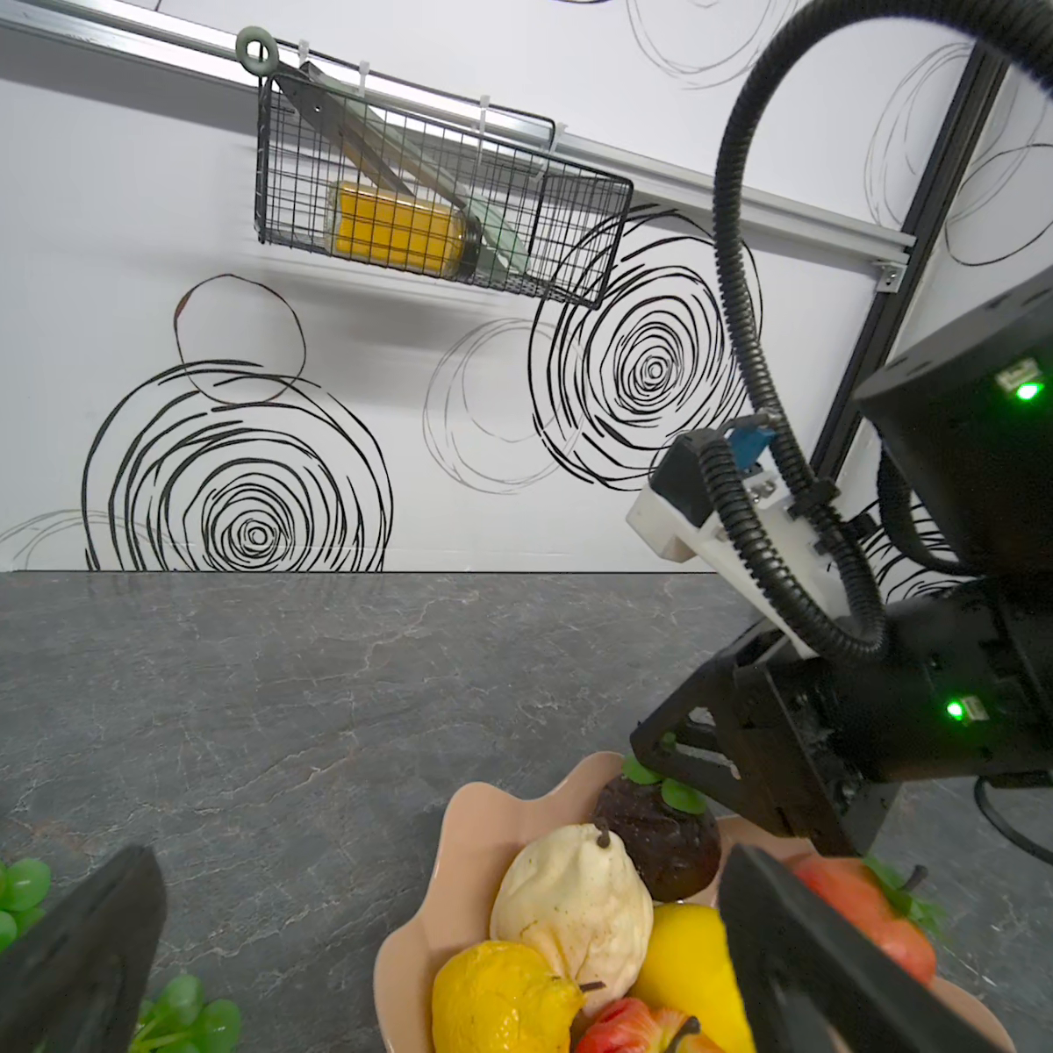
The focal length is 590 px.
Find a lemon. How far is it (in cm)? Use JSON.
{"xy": [505, 1006], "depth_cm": 20.6}
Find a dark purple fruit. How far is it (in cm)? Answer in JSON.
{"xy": [669, 839], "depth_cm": 28.0}
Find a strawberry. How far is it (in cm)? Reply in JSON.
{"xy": [856, 886], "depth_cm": 25.7}
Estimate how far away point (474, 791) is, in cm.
30.6
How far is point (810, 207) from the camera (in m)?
0.662
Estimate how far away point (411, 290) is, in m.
0.608
